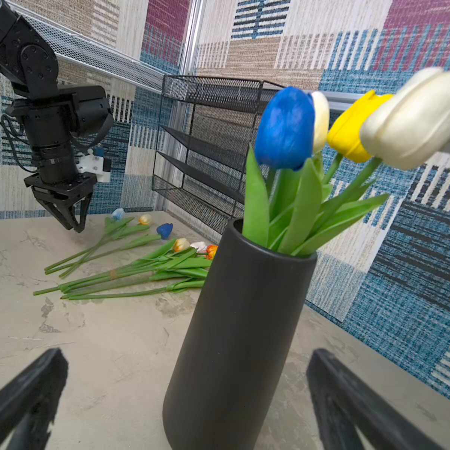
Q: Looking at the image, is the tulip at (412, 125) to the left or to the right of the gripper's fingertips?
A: right
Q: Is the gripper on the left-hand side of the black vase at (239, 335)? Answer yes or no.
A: yes
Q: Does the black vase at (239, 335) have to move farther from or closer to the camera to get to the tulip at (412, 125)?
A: closer
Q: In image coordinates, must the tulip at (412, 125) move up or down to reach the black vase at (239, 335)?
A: down
